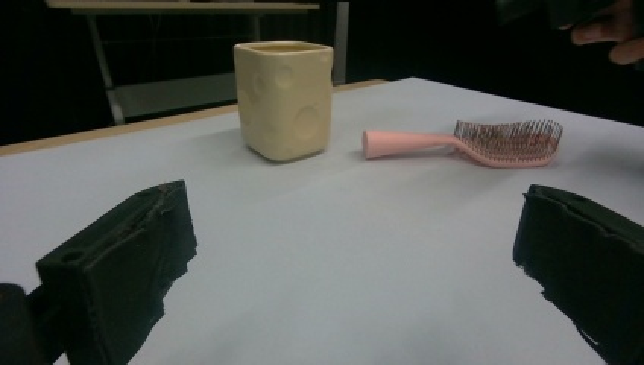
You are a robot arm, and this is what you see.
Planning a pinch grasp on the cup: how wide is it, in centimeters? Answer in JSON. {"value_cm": 9.9}
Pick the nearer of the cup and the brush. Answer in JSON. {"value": "cup"}
